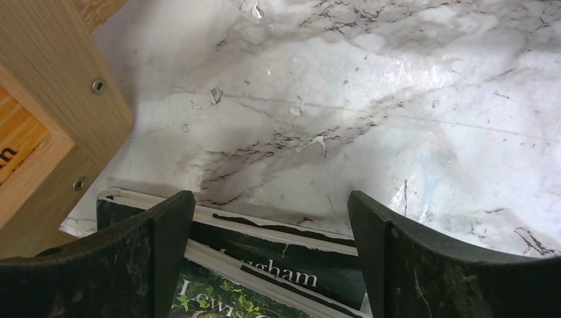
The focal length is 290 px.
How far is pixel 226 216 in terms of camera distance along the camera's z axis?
0.505 ft

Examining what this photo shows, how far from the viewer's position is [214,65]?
5.62 inches

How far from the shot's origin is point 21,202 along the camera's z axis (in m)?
0.103

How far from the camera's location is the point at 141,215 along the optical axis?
10.6cm

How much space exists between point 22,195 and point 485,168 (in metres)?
0.199

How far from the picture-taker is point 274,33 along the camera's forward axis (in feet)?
0.444

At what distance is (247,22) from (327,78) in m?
0.046

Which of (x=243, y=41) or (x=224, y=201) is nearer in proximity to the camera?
(x=243, y=41)

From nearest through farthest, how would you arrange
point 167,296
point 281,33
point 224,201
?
point 167,296 → point 281,33 → point 224,201

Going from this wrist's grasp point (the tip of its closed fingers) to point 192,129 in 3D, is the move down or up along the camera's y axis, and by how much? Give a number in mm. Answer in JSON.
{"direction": "up", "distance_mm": 35}

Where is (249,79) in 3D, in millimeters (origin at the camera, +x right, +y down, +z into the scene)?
(-16, -40, 142)

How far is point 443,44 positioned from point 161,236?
144 millimetres

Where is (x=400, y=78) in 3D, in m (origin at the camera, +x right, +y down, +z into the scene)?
(0.055, -0.039, 0.134)

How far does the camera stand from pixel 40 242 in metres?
0.119

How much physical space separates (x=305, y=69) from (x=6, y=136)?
12.0 cm

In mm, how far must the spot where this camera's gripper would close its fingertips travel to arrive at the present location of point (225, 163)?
30

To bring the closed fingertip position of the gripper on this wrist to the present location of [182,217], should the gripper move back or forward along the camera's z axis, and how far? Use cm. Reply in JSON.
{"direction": "back", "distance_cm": 1.8}

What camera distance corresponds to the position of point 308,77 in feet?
0.455

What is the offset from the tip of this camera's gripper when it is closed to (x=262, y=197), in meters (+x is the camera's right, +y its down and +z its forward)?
(-0.004, 0.002, 0.009)

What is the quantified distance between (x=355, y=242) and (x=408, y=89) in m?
0.077

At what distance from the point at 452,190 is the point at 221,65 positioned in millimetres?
132

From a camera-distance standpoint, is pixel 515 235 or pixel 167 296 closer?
pixel 167 296

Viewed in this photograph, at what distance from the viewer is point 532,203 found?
0.141 m

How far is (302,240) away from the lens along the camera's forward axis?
0.146 metres

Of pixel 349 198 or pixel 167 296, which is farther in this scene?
pixel 349 198

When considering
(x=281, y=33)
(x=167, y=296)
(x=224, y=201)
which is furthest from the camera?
(x=224, y=201)

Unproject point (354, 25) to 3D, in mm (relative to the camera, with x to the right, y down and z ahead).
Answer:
(33, -62, 130)
